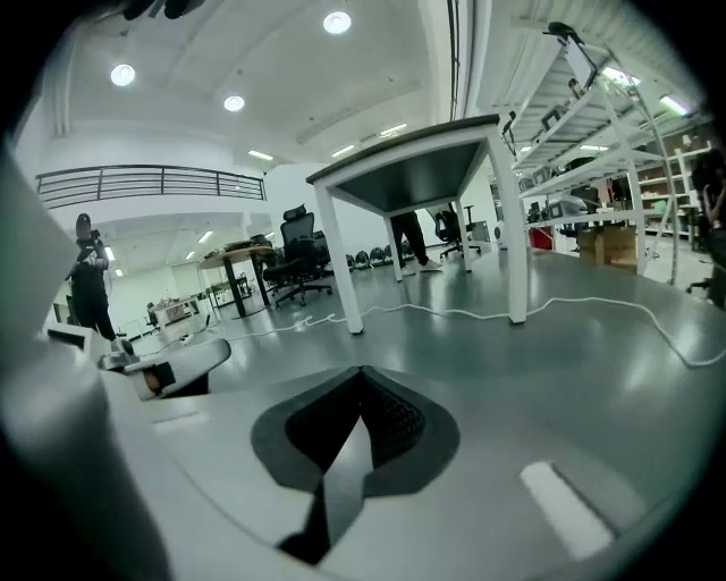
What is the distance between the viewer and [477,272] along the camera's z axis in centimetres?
132.9

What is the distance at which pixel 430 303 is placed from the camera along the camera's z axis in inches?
37.43

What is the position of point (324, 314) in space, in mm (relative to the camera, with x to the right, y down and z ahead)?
(-281, 218, 1220)

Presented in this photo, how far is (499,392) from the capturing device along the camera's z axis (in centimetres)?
29.8

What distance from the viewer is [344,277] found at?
75.4 centimetres

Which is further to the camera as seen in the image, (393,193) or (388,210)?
(388,210)

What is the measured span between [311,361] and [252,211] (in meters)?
5.302

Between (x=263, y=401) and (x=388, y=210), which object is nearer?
(x=263, y=401)

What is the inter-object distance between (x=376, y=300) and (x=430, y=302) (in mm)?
442

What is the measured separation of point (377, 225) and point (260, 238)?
7.947 feet

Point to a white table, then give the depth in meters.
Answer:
[420, 169], 0.725 meters

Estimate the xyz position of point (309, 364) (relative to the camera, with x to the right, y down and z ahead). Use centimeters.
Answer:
(-21.5, 31.6, 62.6)

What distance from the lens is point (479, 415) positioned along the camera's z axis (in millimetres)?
266

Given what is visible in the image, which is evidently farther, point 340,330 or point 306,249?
point 306,249

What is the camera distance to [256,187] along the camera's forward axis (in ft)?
14.965

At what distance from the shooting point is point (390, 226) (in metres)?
1.687

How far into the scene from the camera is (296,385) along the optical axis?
517 millimetres

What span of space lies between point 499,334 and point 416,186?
95.1 cm
